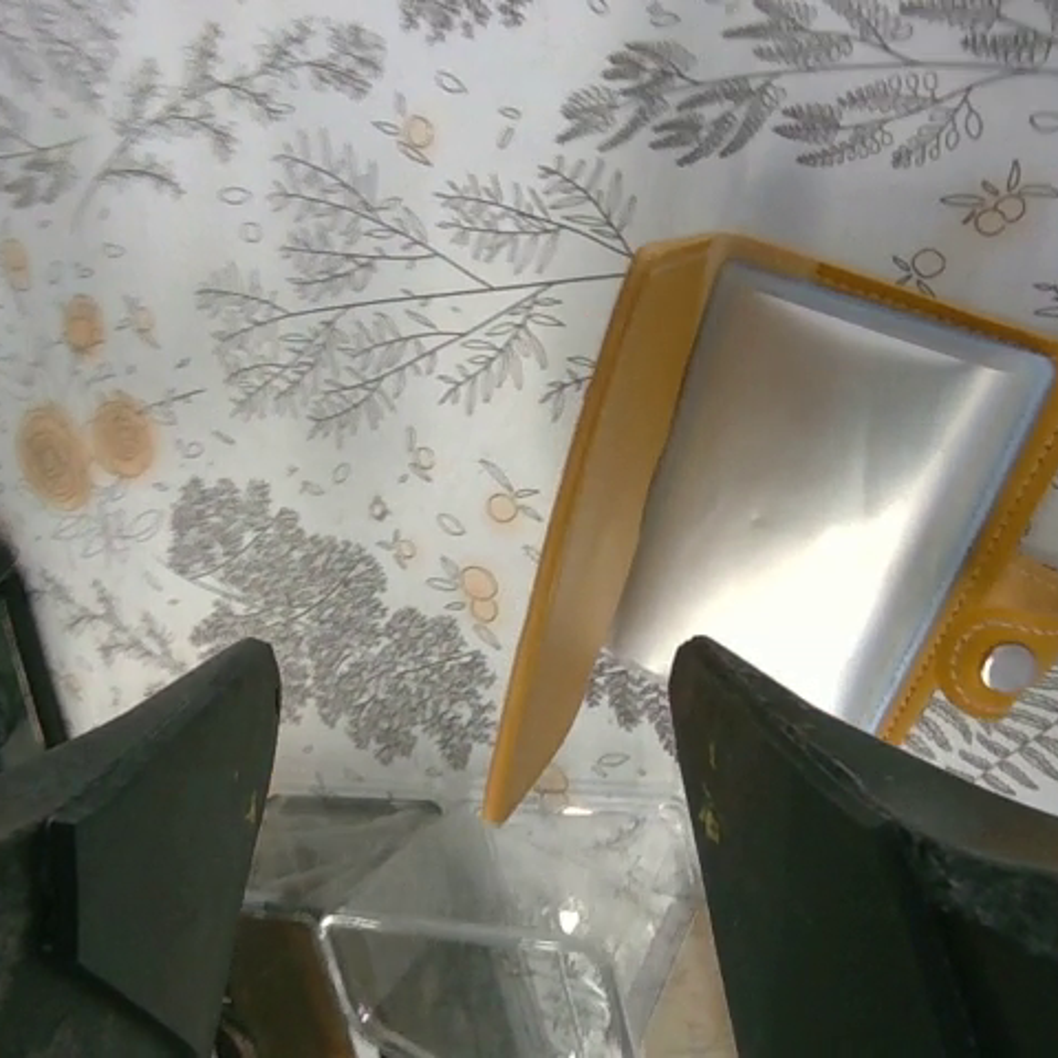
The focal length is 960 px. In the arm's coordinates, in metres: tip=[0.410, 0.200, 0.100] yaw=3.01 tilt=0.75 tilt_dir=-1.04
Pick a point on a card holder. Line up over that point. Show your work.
Card holder: pixel (829, 428)
Spot straight below the gripper: (553, 599)
Error right in the picture ≈ 0.035 m
Error up in the picture ≈ 0.025 m
Picture right, in the arm's axes = (cos(yaw), sin(yaw)) = (cos(3.01), sin(3.01)) = (-0.991, 0.131)
Picture up, in the arm's axes = (-sin(yaw), cos(yaw)) = (-0.131, -0.991)
Move = error right · picture right + error up · picture up = 0.035 · (-0.991, 0.131) + 0.025 · (-0.131, -0.991) = (-0.038, -0.020) m
New position = tip + move = (0.410, 0.200) + (-0.038, -0.020) = (0.372, 0.180) m
Distance to move = √((-0.038)² + (-0.020)²) = 0.043 m
Already lined up (within 0.02 m)? 0.043 ≥ 0.02, so no
